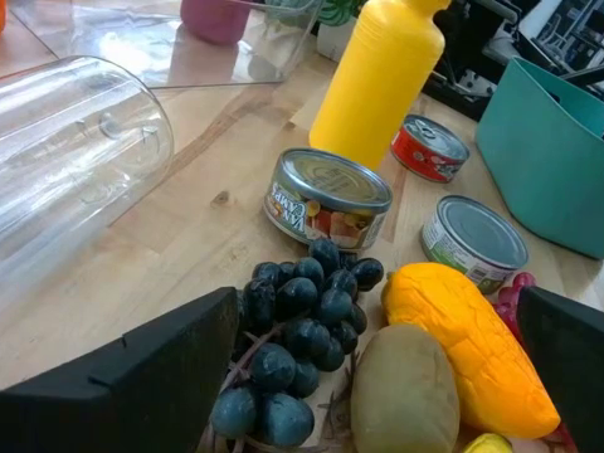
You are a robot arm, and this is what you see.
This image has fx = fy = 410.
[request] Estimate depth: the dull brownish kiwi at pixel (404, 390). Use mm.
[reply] 169 mm
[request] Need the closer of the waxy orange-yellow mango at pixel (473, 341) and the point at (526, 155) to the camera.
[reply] The waxy orange-yellow mango at pixel (473, 341)
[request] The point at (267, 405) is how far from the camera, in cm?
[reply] 15.5 cm
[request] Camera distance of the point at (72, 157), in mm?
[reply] 199 mm
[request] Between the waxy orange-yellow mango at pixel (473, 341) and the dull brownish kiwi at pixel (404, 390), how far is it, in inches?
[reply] 2.2 in
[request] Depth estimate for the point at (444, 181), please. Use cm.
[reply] 43.3 cm
